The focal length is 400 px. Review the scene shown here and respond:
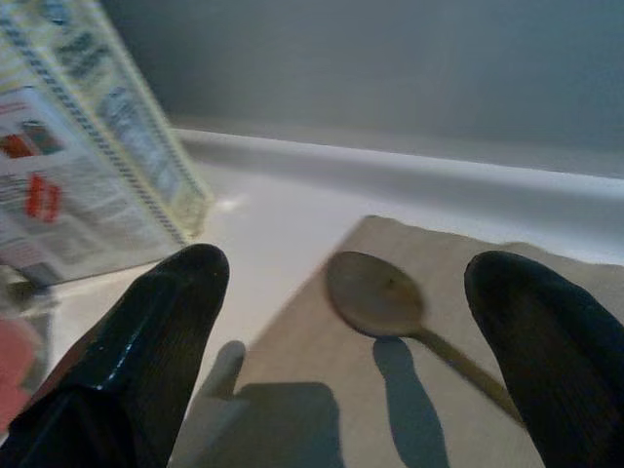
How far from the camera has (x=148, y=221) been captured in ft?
0.880

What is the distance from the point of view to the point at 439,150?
0.772ft

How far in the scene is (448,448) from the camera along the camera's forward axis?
147 millimetres

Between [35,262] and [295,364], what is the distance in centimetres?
21.4

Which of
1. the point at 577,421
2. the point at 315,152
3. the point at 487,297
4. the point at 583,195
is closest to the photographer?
the point at 577,421

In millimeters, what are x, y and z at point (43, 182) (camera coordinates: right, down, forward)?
(-161, -30, 232)

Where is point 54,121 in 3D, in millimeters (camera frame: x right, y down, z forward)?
(-138, -59, 207)

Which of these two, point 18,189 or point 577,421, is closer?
point 577,421

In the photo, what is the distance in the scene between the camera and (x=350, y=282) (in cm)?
22.3

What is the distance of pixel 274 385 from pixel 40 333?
17.4 cm

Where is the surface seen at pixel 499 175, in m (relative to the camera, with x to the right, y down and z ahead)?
(0.100, -0.032, 0.216)

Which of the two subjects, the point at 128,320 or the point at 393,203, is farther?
the point at 393,203

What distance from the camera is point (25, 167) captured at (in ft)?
0.734

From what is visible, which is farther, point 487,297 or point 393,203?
point 393,203

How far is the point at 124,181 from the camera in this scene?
24.6cm

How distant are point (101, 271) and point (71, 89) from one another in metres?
0.140

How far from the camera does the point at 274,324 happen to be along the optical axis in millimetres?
217

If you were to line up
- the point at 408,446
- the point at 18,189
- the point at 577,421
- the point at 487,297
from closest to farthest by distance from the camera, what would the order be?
the point at 577,421 < the point at 487,297 < the point at 408,446 < the point at 18,189

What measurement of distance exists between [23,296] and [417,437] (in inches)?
11.75

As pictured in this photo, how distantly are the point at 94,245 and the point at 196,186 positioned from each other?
8.8 centimetres

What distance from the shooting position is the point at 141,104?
26.6 centimetres

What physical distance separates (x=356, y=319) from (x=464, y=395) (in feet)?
0.204

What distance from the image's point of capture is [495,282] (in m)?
0.089
